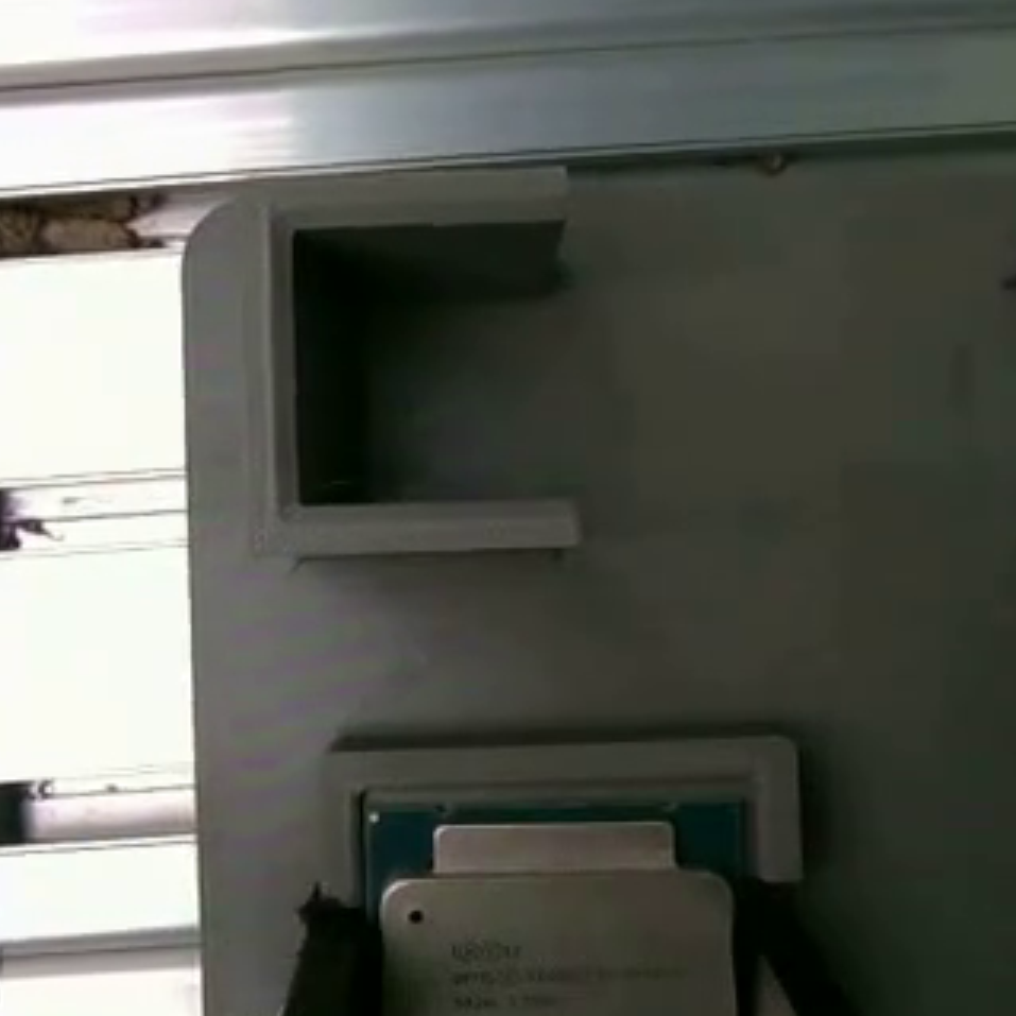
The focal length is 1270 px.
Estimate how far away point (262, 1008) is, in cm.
16.3
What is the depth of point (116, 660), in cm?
17.2
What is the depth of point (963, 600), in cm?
16.5
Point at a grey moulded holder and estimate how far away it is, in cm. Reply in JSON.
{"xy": [345, 272], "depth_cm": 14.7}
